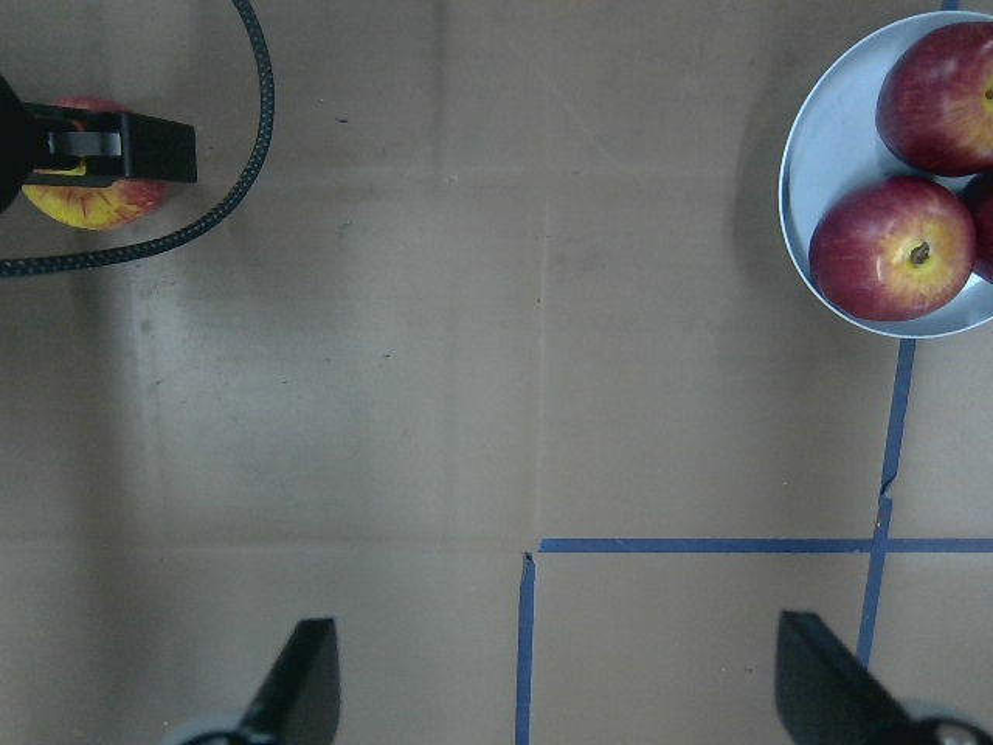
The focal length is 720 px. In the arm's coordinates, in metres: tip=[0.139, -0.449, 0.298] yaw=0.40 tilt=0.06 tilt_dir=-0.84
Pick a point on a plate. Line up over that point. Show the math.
Plate: pixel (835, 154)
Where the gripper would land: (513, 392)
Error right in the picture ≈ 0.193 m
Error up in the picture ≈ 0.139 m
Picture right, in the arm's axes = (cos(yaw), sin(yaw)) = (cos(0.40), sin(0.40)) = (0.921, 0.389)
Picture up, in the arm's axes = (-sin(yaw), cos(yaw)) = (-0.389, 0.921)
Move = error right · picture right + error up · picture up = 0.193 · (0.921, 0.389) + 0.139 · (-0.389, 0.921) = (0.124, 0.203) m
New position = tip + move = (0.139, -0.449) + (0.124, 0.203) = (0.263, -0.246) m
Distance to move = √(0.124² + 0.203²) = 0.238 m
Already lined up (within 0.02 m)? 0.238 ≥ 0.02, so no
